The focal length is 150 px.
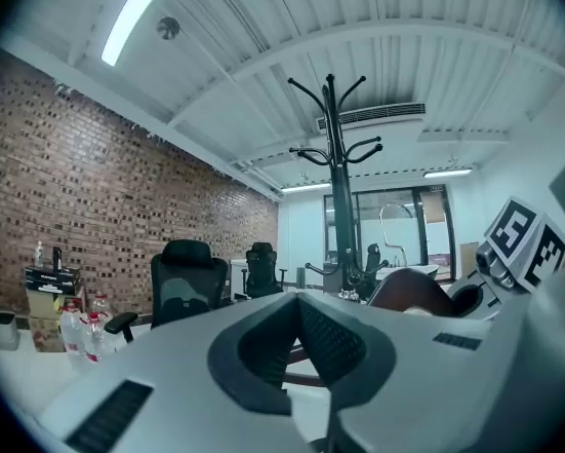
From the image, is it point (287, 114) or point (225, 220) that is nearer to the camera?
point (287, 114)

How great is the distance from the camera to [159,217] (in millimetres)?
2293

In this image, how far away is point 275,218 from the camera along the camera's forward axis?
19.801 ft

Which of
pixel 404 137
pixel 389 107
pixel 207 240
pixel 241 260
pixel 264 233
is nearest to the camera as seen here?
pixel 389 107

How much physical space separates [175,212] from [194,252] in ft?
6.497

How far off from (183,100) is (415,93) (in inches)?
154.97

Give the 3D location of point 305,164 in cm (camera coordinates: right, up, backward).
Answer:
(63.4, 176.4, -420.6)

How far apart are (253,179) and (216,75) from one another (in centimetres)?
318.8

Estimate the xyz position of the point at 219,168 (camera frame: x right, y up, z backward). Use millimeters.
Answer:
(-1531, 1363, -3504)

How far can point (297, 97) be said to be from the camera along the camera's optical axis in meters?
1.991

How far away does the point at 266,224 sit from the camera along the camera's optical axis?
5425 mm

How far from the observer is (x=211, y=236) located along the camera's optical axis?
3341mm

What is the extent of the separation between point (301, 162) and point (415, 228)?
4413 millimetres

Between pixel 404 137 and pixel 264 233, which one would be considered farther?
pixel 264 233

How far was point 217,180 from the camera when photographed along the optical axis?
3.504 m

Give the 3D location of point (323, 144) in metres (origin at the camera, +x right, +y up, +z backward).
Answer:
(0.753, 1.528, -2.596)

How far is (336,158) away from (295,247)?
5.388 m

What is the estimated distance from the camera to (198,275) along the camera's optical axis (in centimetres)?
113.8

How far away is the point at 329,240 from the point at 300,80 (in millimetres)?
4900

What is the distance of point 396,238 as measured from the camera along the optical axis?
4532mm

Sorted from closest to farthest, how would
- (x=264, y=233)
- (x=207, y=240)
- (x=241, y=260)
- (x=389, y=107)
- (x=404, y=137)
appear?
(x=389, y=107)
(x=404, y=137)
(x=207, y=240)
(x=241, y=260)
(x=264, y=233)

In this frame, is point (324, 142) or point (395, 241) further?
point (395, 241)

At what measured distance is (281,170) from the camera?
454.6cm
